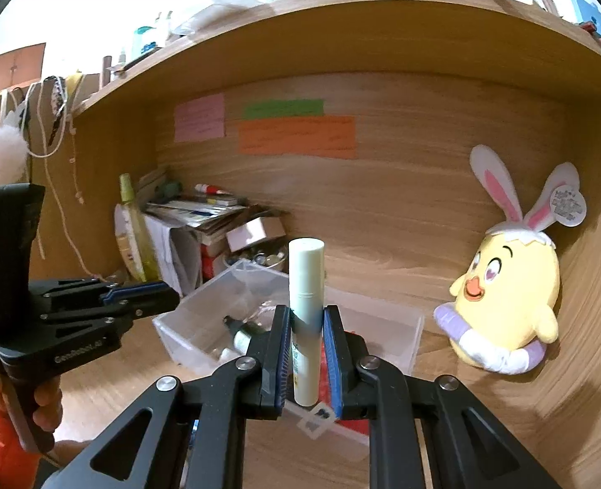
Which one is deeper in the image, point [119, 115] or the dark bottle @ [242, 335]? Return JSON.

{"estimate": "point [119, 115]"}

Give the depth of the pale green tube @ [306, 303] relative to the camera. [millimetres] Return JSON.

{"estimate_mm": 111}

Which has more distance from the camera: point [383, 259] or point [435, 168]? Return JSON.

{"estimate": "point [383, 259]"}

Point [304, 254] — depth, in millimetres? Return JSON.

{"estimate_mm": 105}

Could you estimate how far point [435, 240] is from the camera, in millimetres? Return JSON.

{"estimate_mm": 346}

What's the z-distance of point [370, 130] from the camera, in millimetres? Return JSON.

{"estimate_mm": 327}

